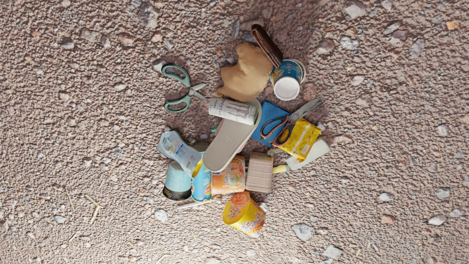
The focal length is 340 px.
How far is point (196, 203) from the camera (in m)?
1.30
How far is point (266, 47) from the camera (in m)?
0.91
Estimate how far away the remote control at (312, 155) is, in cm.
113.8
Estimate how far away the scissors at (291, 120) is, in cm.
104.5
